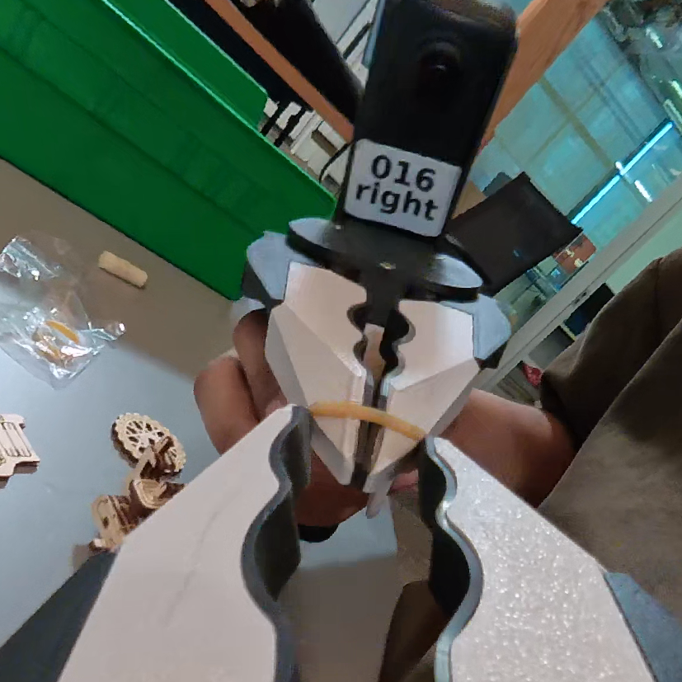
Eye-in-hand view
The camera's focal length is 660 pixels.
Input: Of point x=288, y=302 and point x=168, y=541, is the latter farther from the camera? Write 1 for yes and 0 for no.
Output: 0
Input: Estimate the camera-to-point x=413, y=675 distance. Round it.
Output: 26 centimetres
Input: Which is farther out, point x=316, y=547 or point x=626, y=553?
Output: point x=316, y=547
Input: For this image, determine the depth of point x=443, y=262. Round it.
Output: 27 centimetres
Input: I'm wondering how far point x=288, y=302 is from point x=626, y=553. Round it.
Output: 19 centimetres
